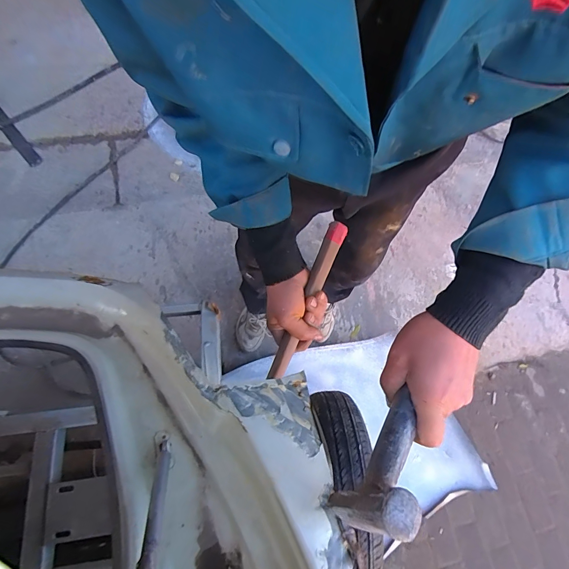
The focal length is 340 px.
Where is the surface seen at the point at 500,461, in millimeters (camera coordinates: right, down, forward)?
(824, 672, 1217)

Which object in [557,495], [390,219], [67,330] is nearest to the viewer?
[67,330]

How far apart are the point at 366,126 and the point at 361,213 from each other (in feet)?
1.554

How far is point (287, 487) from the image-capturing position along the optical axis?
347mm

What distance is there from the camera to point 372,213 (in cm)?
69.0

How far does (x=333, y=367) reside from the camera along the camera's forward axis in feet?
4.187

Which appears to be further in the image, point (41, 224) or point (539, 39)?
point (41, 224)

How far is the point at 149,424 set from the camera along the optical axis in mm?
437

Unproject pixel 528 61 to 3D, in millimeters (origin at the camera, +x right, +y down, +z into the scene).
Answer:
(162, -147, 221)

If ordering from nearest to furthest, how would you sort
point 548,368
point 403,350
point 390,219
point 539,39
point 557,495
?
1. point 539,39
2. point 403,350
3. point 390,219
4. point 557,495
5. point 548,368

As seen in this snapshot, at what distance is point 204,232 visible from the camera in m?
1.299

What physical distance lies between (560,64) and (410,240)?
4.083 feet

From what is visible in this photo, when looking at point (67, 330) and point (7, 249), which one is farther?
point (7, 249)

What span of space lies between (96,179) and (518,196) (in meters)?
1.339

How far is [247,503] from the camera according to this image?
0.383 m

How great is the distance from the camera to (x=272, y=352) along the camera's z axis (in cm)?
125.3

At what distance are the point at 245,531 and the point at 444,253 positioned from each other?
1.321 m

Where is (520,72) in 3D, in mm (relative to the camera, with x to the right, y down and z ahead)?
(162, -144, 228)

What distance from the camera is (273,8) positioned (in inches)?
6.78

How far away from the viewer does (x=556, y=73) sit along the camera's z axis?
21.5 centimetres

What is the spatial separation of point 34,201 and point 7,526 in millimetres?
983

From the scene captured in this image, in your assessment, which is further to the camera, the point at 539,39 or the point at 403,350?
the point at 403,350

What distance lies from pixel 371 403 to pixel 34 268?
1232mm
